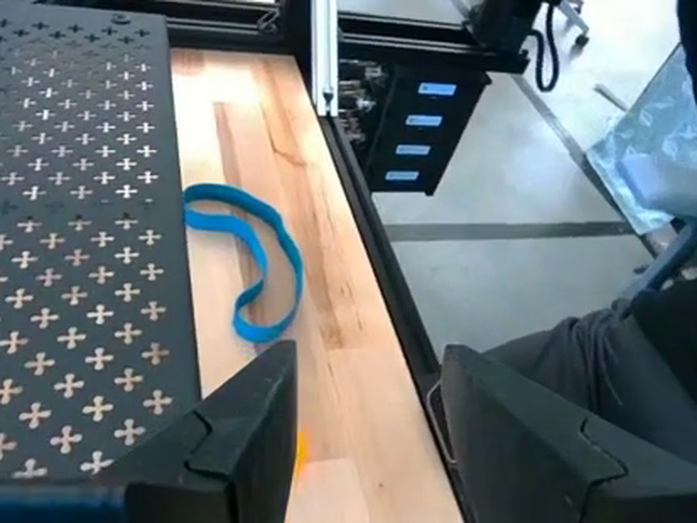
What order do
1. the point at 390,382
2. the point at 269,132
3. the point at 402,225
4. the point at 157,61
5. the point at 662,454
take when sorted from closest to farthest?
the point at 662,454 < the point at 157,61 < the point at 390,382 < the point at 269,132 < the point at 402,225

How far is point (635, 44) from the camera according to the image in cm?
300.4

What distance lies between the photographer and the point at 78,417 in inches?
5.62

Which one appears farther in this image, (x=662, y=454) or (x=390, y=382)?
(x=390, y=382)

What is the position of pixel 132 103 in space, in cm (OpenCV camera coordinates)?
(-9.5, -6.9, 23.7)

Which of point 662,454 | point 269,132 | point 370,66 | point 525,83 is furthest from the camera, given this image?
point 525,83

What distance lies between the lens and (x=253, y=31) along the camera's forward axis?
555 mm

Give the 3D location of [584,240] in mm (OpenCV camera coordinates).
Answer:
(808, -71, 1917)

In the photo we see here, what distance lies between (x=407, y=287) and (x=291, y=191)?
0.396 ft

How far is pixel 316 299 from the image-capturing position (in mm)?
366

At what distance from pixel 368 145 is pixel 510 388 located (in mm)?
624

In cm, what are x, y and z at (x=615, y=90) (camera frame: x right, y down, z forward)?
(131.8, -84.7, 279.4)

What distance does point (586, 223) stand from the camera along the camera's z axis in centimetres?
198.7

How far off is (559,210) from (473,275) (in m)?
0.56

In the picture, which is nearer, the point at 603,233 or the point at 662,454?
the point at 662,454

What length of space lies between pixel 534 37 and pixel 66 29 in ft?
1.85

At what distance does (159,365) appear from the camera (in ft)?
0.52

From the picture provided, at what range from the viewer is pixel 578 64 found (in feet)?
9.69

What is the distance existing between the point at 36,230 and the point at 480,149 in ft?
6.92

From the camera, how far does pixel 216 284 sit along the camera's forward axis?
35.5 centimetres

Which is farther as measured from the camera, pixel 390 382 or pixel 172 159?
pixel 390 382

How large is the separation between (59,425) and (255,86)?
0.44m

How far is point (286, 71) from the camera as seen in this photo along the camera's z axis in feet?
1.81
